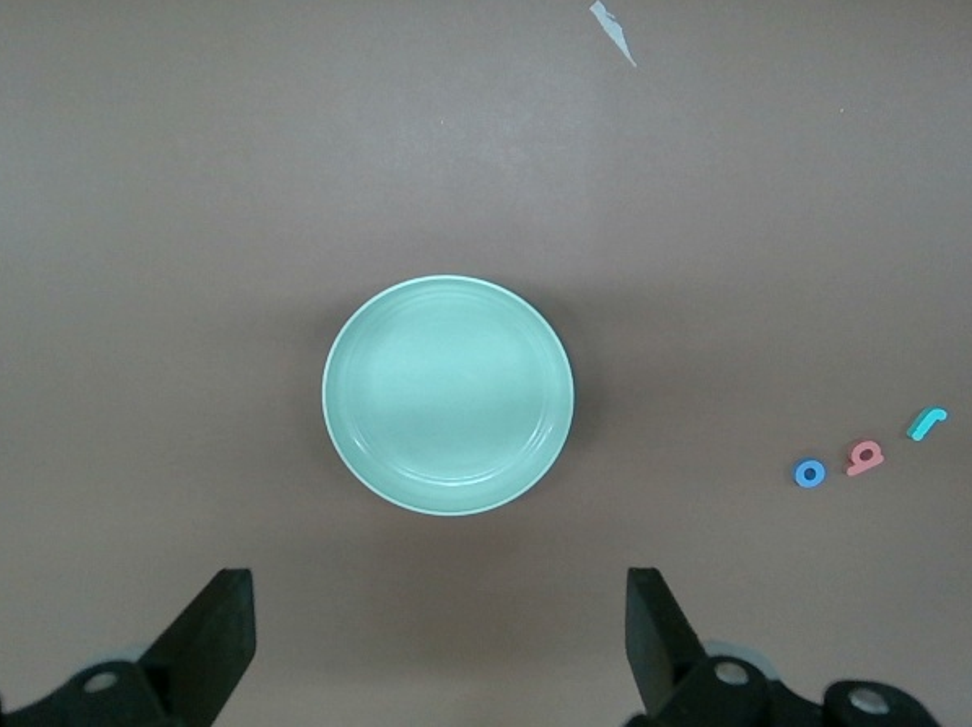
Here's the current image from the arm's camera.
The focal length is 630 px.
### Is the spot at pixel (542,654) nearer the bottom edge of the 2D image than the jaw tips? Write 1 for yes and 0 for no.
1.

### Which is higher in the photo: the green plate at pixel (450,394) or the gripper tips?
The green plate at pixel (450,394) is higher in the photo.

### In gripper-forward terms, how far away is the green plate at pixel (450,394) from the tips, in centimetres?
Roughly 35.4 centimetres ahead of the tips.

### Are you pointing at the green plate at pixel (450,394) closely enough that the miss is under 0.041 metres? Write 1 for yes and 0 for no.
1

